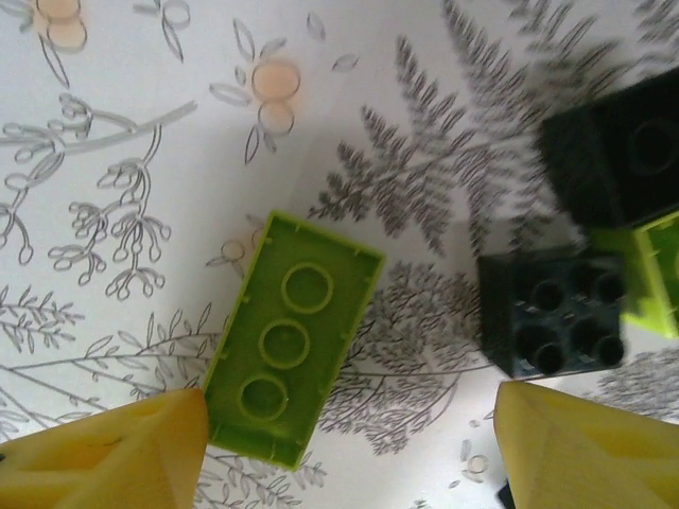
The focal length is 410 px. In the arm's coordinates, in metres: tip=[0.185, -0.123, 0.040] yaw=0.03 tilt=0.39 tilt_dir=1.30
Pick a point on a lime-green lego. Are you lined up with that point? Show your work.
Lime-green lego: pixel (292, 351)
Spot straight below the gripper: (343, 381)
Offset right in the picture ≈ -0.013 m
Offset up in the picture ≈ 0.009 m
Picture right, in the arm's axes = (cos(yaw), sin(yaw)) = (cos(0.03), sin(0.03)) = (1.000, 0.030)
Picture up, in the arm's axes = (-sin(yaw), cos(yaw)) = (-0.030, 1.000)
Move = offset right · picture right + offset up · picture up = -0.013 · (1.000, 0.030) + 0.009 · (-0.030, 1.000) = (-0.013, 0.009) m
New position = tip + move = (0.185, -0.123) + (-0.013, 0.009) = (0.172, -0.114) m
Distance to move = √((-0.013)² + 0.009²) = 0.016 m
Lined up (within 0.02 m)? 0.016 < 0.02, so yes
